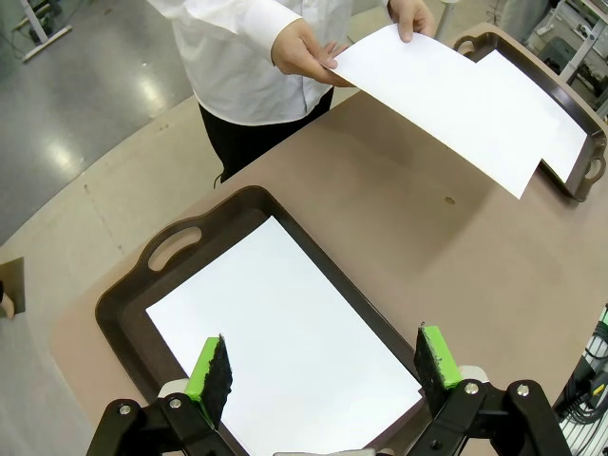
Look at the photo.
please estimate depth for point (x=531, y=156) -> approximately 344 mm
how far apart point (x=531, y=156) and point (x=197, y=107) -> approximately 1585 mm
I'd like the distance from the camera to point (x=255, y=187). -> approximately 450 mm
Does the camera see point (x=448, y=90) at a greater distance than point (x=552, y=272)? Write 1 for yes and 0 for no. -> 0
Depth to point (x=317, y=331), please. -> approximately 410 mm
By what amount is point (x=197, y=107) deeper than point (x=98, y=210)? -> approximately 226 mm
What's the distance between point (x=98, y=210) and point (x=317, y=331)? -> approximately 1370 mm
Work out how far point (x=255, y=187) is from point (x=448, y=90). -> approximately 282 mm
